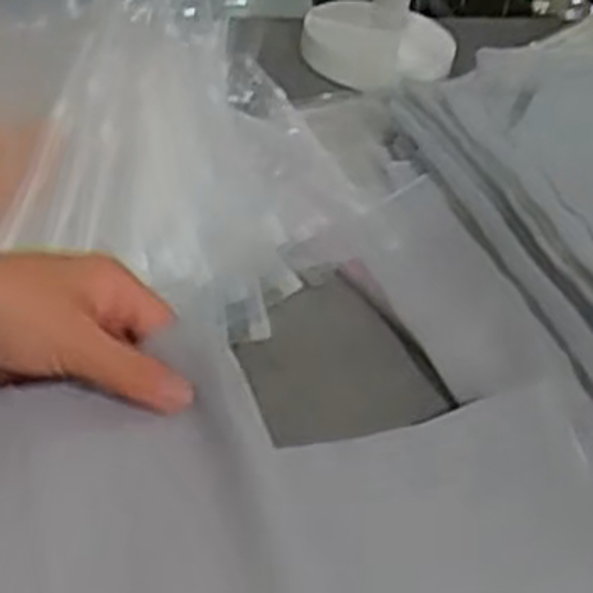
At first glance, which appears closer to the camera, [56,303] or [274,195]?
[56,303]

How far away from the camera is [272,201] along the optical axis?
665mm

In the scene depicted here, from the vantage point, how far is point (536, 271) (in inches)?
24.65

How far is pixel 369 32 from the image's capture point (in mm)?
922

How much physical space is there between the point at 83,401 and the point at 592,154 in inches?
15.38

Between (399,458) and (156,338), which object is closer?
(156,338)

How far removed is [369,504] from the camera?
0.53 metres

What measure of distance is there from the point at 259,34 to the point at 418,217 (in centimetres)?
31.8

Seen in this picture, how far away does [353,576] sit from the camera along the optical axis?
48.9 cm

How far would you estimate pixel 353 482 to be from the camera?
0.54m

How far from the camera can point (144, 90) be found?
2.292ft

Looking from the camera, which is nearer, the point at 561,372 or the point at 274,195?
the point at 561,372

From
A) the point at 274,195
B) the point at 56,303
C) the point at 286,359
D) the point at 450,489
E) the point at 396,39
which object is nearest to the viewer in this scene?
the point at 56,303

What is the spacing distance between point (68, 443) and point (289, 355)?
16.1 cm

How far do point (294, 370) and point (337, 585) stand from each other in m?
0.14

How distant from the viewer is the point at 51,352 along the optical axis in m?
0.46

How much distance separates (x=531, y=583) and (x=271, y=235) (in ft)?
0.77

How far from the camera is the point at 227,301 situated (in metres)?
0.60

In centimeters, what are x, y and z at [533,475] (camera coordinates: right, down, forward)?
(11.5, 8.7, 54.9)

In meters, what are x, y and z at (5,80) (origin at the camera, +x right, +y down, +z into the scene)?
(-0.206, -0.153, 0.787)

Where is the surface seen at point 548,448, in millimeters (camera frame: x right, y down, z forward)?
(124, 75, 557)

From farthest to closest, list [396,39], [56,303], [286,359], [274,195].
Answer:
[396,39], [274,195], [286,359], [56,303]

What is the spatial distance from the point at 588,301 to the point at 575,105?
0.726 feet
